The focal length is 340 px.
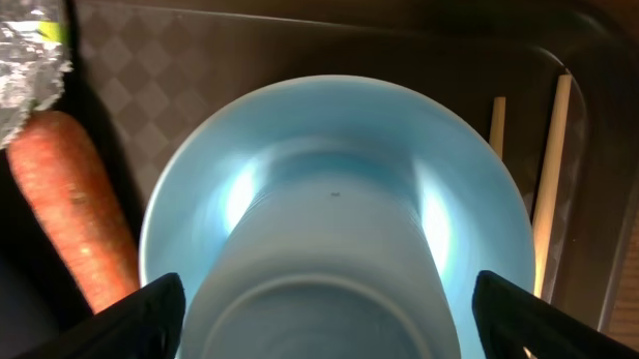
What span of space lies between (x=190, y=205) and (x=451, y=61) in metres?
0.114

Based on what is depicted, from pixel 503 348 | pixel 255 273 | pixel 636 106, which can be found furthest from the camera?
pixel 636 106

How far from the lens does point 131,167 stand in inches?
5.96

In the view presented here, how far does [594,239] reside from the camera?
142 millimetres

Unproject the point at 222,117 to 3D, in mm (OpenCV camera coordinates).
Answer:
(-28, -18, 95)

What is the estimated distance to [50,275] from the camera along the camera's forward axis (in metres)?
0.160

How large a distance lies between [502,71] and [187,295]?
14.7 centimetres

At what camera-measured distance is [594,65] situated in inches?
5.18

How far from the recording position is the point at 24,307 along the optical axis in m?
0.138

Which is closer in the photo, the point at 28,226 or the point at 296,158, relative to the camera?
the point at 296,158

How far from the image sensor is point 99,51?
14.5cm

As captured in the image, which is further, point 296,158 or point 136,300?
point 296,158

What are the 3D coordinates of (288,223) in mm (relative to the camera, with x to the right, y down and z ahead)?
(-7, 9, 71)

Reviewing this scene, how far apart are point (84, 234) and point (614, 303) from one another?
0.225m

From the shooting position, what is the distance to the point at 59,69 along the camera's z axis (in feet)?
0.449

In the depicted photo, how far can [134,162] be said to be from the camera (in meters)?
0.151

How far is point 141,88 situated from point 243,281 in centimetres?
12.1

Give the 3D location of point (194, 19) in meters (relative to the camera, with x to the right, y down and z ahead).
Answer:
(-0.053, -0.068, 0.141)

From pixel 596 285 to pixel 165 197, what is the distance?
7.01 inches

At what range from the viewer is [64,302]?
161 mm

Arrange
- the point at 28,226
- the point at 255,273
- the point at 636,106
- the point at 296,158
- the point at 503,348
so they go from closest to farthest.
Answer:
the point at 255,273, the point at 503,348, the point at 296,158, the point at 636,106, the point at 28,226

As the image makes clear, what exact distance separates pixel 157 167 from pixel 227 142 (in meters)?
0.065

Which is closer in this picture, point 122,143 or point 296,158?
point 296,158
